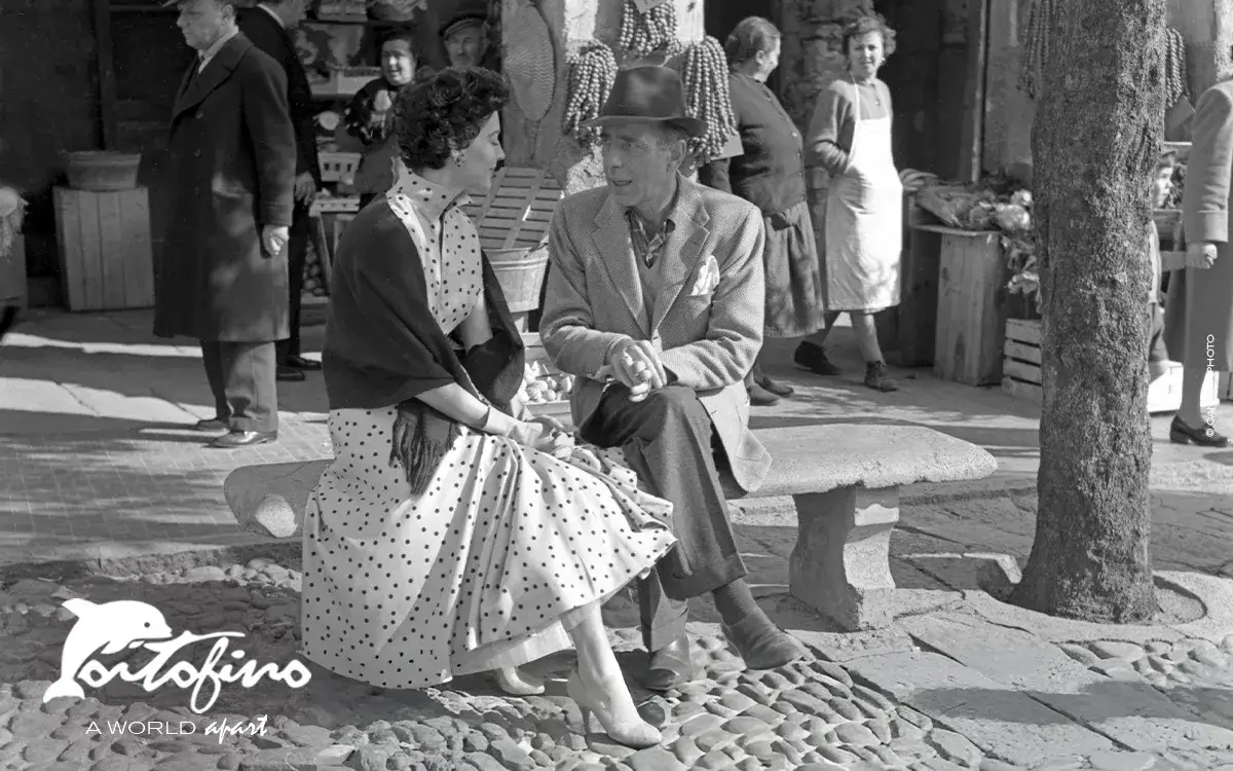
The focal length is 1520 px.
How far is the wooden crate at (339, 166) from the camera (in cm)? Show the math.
Endpoints: (319, 161), (359, 161)
Physical size ≈ 26.0 cm
Size in the image = 359 − 319 = 40 px
Distance = focal length × physical size ÷ size in the image = 1520 × 26.0 ÷ 40 = 988.0 cm
